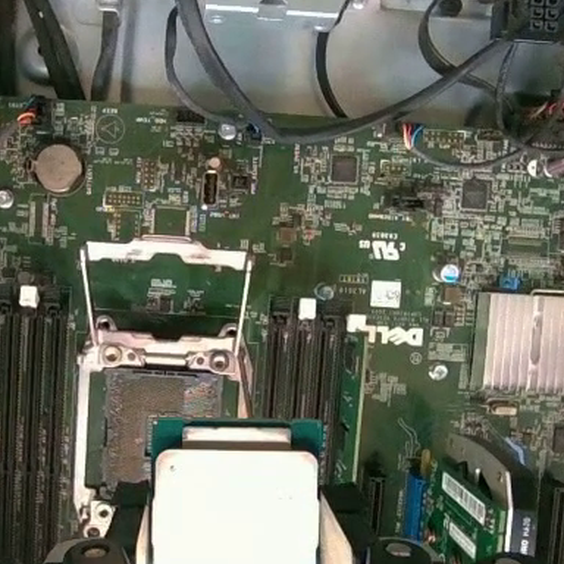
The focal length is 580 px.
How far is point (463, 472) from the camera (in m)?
0.224
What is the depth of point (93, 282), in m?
0.259
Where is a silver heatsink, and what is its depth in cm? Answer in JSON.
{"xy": [530, 342], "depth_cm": 24.9}
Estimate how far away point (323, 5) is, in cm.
17.1
